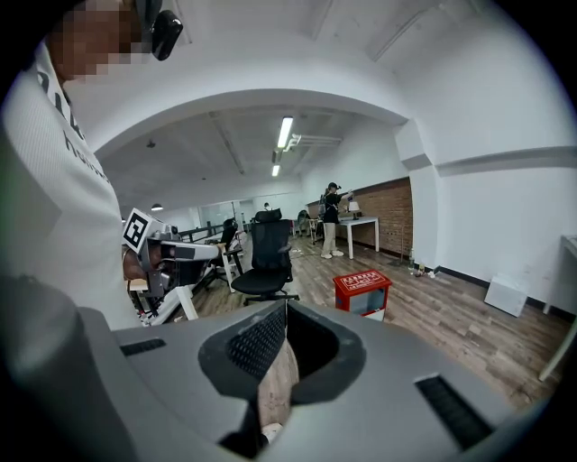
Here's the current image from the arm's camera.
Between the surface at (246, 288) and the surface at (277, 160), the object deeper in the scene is the surface at (277, 160).
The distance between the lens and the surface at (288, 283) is 200 centimeters.
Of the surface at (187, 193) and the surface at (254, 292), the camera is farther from the surface at (187, 193).
